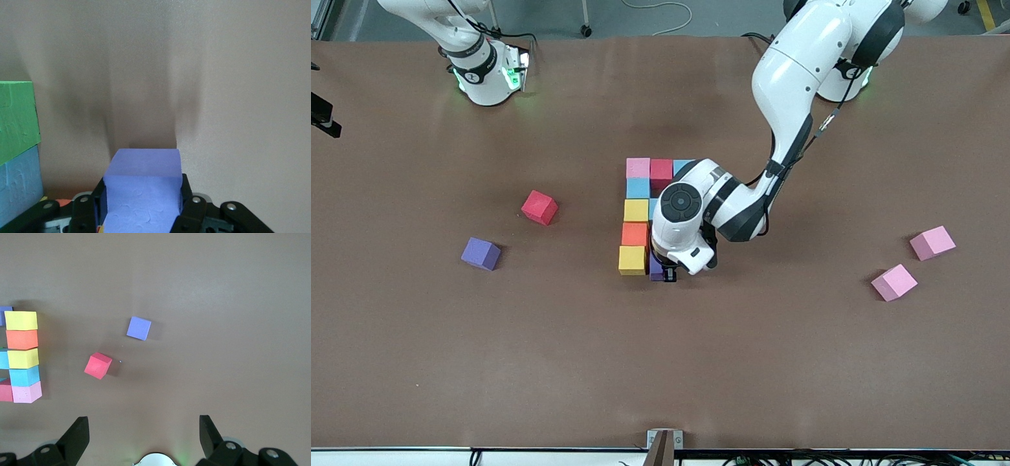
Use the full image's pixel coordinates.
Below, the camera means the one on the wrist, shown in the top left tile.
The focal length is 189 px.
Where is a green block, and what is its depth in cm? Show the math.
Pixel: (16, 119)
Edges: (20, 81), (20, 154)
Apparent size = 154 - 81 = 73 px
Physical size ≈ 6.4 cm
Depth = focal length * physical size / apparent size = 189 * 6.4 / 73 = 16.6 cm
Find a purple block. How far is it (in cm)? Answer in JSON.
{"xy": [142, 191], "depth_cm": 13.0}
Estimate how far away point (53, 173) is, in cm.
20.0
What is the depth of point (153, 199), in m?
0.130
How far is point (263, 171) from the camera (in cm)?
20.0
